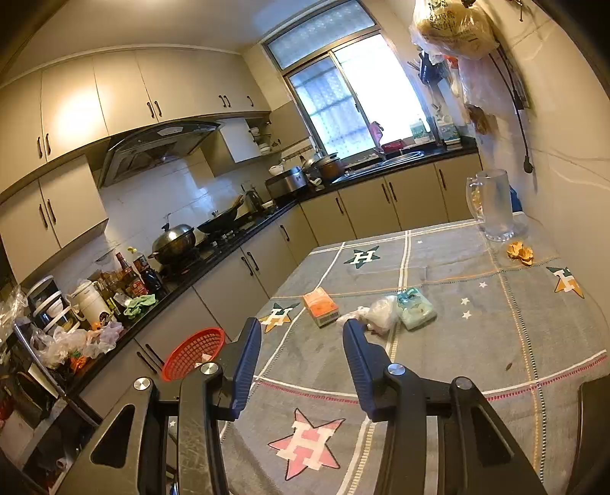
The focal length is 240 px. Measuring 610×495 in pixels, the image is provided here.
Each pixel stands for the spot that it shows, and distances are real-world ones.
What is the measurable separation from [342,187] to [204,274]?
3.708 feet

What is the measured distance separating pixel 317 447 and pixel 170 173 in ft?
6.161

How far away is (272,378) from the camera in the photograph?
0.357 metres

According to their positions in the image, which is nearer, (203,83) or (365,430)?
(365,430)

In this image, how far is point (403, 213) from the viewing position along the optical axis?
1.510m

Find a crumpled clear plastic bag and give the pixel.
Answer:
(374,313)

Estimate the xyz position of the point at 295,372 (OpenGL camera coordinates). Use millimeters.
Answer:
(-9, -179, -354)

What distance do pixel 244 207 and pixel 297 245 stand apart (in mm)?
695

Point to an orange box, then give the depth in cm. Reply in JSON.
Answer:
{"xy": [319, 307], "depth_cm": 45.4}

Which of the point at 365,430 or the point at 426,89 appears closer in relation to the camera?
the point at 365,430

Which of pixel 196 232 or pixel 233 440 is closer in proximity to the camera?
pixel 233 440

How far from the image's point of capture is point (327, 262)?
67.8 centimetres

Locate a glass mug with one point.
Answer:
(493, 203)

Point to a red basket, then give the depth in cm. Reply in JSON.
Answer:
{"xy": [192, 352], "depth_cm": 59.3}

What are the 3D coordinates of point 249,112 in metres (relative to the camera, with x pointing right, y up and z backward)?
(-0.464, 1.373, -1.776)

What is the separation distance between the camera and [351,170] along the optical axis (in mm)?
2017

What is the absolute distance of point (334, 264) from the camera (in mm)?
650

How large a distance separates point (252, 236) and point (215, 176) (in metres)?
0.868

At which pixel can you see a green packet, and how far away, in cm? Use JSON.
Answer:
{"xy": [415, 308], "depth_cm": 32.7}

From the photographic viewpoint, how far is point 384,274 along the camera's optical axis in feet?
1.631

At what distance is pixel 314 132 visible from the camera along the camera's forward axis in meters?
2.082

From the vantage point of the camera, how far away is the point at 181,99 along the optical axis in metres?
1.176
